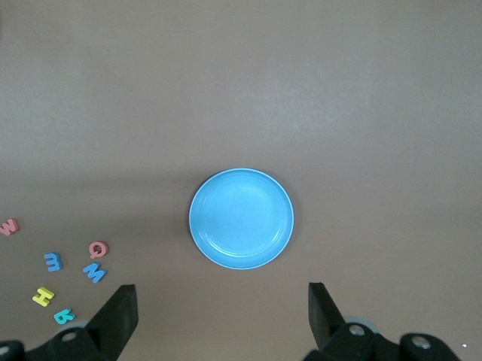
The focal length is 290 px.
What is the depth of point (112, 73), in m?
0.538
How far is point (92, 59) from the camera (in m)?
0.535
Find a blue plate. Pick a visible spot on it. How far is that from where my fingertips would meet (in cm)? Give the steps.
Where the fingertips would meet: pixel (223, 287), depth ≈ 16.4 cm
Blue plate: pixel (241, 219), depth ≈ 57.1 cm
Forward = object depth - fingertip depth = 57.1 - 16.4 = 40.7 cm
Right of the fingertips ≈ 0.8 cm
Down from the fingertips ≈ 1.4 cm
Straight-line distance = √(forward² + right² + down²) = √(40.7² + 0.8² + 1.4²) = 40.7 cm
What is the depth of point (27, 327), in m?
0.608
